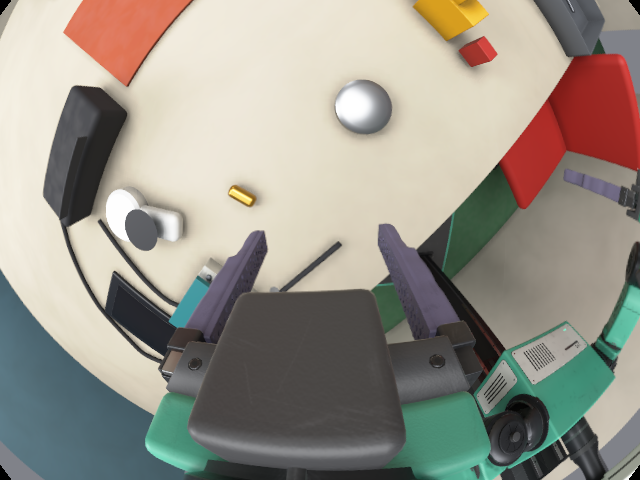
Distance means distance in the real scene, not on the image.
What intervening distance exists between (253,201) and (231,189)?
0.042 meters

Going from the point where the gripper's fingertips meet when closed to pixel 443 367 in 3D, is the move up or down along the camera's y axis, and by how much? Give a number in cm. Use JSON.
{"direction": "down", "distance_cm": 3.5}

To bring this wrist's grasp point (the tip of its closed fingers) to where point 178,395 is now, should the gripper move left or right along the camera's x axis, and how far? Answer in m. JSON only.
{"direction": "left", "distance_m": 0.038}

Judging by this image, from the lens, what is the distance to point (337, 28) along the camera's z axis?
0.273 meters

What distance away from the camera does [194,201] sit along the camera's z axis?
0.381 meters

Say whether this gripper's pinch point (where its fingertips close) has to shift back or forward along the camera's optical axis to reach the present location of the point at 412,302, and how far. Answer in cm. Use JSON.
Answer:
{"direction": "back", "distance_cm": 7.4}

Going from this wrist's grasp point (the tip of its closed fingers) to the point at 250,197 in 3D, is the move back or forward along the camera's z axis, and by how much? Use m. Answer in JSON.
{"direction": "forward", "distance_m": 0.197}

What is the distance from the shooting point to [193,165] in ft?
1.165

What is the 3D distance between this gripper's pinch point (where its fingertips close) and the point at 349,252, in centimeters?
27.6

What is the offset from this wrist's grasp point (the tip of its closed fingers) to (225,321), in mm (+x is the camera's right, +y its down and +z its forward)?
(-42, 37, -76)

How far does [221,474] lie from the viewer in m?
0.025

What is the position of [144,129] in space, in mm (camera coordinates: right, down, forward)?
(-324, -204, 316)

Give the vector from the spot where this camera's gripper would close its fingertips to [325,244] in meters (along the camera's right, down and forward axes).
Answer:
(0.009, 0.010, 0.260)

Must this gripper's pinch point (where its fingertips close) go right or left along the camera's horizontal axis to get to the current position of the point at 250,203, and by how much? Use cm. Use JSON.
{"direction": "left", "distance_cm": 11.4}

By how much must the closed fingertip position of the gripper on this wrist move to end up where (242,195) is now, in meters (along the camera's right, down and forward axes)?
(-0.126, -0.070, 0.194)

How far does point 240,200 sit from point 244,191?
16 millimetres

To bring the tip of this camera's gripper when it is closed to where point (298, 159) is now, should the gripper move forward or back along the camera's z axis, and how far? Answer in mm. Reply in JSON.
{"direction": "forward", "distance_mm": 196}

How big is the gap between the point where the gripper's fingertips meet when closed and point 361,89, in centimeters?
26.7

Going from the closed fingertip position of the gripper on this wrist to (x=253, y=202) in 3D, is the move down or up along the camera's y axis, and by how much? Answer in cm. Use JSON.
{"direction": "up", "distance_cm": 5.9}

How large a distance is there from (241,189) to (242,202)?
0.070 ft
